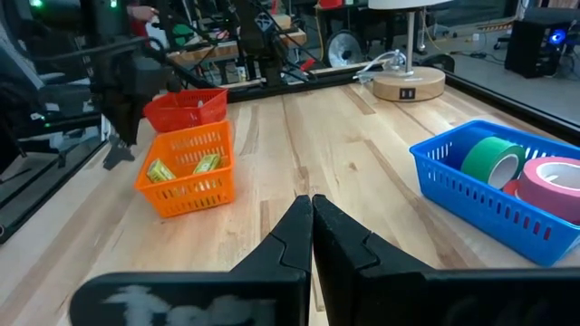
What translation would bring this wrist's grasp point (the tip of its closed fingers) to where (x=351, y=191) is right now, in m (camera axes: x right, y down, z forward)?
(0.065, 0.016, 0.246)

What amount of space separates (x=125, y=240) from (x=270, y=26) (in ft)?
1.726

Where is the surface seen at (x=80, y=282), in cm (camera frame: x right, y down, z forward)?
(-20.7, 11.9, 28.9)

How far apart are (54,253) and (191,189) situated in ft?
0.558

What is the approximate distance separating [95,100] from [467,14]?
4920 millimetres

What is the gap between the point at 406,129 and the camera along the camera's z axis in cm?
47.5

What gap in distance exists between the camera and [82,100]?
36.8 centimetres

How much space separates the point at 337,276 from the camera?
0.245 feet

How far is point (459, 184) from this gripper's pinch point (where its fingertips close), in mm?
217

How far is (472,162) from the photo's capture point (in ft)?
0.942

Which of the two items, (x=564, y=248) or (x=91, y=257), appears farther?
(x=91, y=257)

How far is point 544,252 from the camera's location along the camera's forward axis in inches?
8.88

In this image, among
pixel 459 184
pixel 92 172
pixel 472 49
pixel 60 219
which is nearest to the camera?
pixel 459 184

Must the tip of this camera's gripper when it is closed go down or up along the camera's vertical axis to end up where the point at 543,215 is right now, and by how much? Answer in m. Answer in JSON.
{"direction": "down", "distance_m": 0.020}

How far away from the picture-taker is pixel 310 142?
482 mm

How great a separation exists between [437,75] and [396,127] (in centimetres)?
19.4

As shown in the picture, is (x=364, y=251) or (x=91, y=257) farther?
(x=91, y=257)

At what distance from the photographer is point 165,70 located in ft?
1.336

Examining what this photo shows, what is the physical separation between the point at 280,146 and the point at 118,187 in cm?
25.6

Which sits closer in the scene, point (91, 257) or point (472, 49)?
point (91, 257)

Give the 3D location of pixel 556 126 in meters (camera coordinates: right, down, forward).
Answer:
(0.366, -0.050, 0.397)

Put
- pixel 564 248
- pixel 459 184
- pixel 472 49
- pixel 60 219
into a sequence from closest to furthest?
pixel 564 248
pixel 459 184
pixel 60 219
pixel 472 49

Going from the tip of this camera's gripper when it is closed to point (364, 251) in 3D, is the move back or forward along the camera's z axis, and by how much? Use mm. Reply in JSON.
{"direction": "back", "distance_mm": 43}

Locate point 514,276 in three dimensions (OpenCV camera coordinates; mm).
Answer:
(27, 14, 35)

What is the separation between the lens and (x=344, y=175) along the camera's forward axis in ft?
1.271

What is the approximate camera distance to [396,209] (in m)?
0.317

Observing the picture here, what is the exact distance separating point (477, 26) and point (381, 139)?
4.647 m
